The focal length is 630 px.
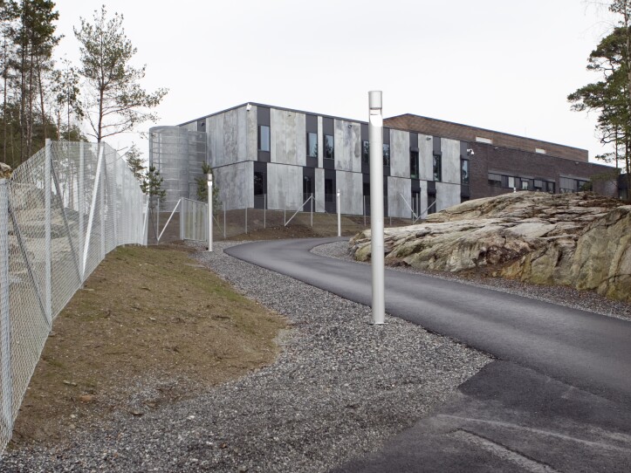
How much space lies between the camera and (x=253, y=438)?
5.28m

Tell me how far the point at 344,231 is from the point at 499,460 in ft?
135

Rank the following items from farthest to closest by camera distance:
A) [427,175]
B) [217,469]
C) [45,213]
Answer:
[427,175] → [45,213] → [217,469]

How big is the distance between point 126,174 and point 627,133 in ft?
103

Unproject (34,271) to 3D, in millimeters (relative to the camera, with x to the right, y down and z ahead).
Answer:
(-2930, 368, 6475)

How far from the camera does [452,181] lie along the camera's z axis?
6014 cm

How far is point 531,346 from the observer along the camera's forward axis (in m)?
8.64

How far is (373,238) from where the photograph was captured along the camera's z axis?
10731 millimetres

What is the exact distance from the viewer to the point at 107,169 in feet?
44.8

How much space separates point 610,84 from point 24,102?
3754 cm

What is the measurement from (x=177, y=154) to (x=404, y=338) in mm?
42435

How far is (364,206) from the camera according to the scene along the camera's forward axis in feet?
172

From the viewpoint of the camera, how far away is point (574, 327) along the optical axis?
32.6 ft

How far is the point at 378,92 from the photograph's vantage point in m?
10.7

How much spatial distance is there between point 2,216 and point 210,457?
8.14ft

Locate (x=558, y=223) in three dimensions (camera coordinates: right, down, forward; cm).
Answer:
(738, -39, 1950)

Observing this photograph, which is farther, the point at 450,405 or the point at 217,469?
the point at 450,405

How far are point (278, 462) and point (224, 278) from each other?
40.5ft

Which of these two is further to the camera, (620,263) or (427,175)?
(427,175)

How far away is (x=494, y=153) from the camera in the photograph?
211ft

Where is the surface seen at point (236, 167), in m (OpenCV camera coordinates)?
(-5.84, -5.09, 46.66)

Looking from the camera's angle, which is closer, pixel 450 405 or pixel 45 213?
pixel 450 405

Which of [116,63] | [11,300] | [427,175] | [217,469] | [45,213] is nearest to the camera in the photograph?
[217,469]
